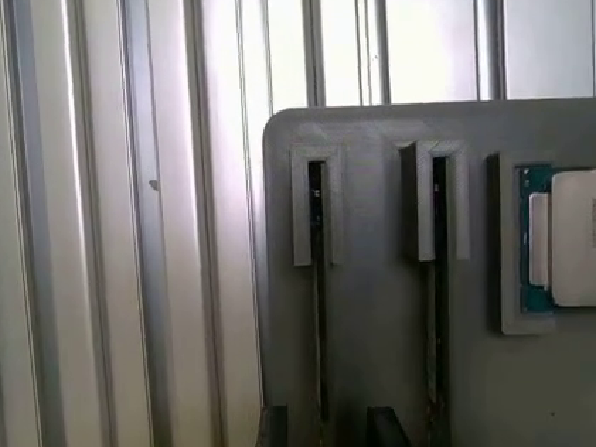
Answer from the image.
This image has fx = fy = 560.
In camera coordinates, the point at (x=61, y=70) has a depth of 19.4 cm.
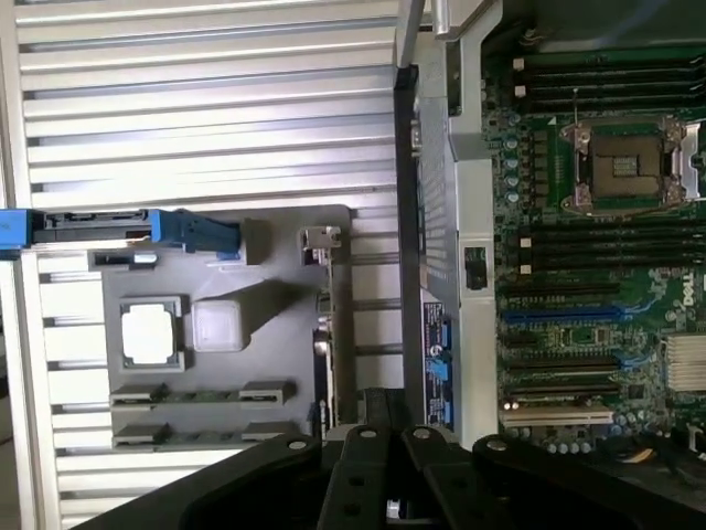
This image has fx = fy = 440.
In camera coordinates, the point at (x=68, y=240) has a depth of 22.3 cm.
